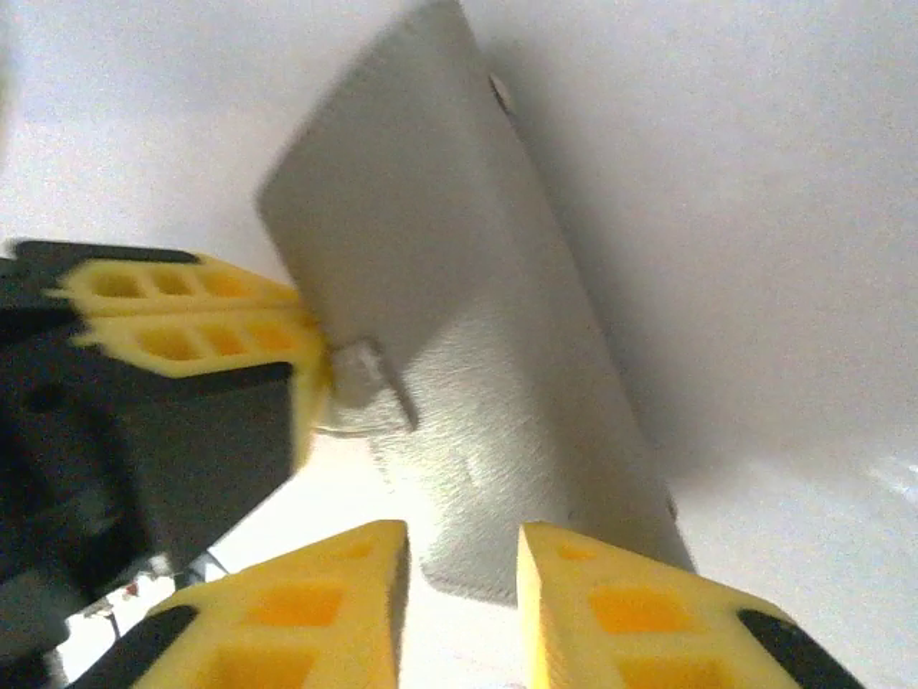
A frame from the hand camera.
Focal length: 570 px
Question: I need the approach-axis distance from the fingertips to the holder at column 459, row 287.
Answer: around 2.6 centimeters

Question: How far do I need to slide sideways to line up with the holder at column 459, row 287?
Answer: left by 0.1 centimeters

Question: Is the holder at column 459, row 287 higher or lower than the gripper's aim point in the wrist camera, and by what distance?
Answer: up by 3.6 centimeters

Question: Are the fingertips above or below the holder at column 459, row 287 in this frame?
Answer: below

